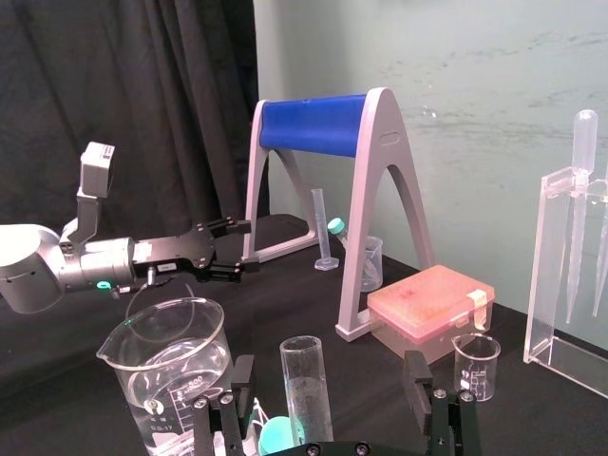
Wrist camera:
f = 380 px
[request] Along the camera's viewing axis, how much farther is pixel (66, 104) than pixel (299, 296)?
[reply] 535 mm
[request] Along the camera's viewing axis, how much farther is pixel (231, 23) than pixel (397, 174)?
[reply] 678 mm
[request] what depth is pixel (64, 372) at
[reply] 456 mm
